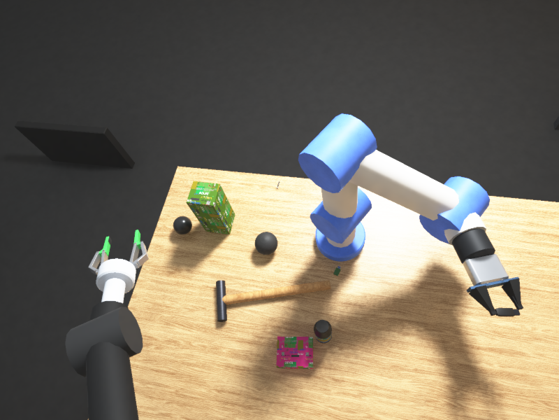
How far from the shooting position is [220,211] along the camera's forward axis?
1.11 meters

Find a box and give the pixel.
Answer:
[211, 207]

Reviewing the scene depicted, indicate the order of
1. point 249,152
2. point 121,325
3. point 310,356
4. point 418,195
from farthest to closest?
point 249,152
point 310,356
point 418,195
point 121,325

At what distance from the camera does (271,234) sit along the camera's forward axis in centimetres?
113.6

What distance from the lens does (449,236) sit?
88.7cm

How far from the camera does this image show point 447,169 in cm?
228.8

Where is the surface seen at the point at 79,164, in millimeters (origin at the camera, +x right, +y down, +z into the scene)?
(-1332, -300, 2648)

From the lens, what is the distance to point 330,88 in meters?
2.68

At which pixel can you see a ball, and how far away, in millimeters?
(266, 243), 1114 millimeters

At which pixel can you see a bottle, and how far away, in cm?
(323, 331), 94.0 cm

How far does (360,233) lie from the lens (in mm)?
1123

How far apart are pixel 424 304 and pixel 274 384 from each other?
439 mm

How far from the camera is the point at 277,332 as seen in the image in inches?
41.78

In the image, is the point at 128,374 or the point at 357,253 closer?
the point at 128,374

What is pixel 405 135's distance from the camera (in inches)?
95.69

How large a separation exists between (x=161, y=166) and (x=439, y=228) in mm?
2016

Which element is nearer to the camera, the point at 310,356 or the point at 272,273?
the point at 310,356

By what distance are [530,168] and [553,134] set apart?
285 millimetres

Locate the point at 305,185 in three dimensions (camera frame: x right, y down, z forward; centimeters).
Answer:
(8.1, -7.9, 126.0)

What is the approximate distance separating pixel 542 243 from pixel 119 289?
1.09m
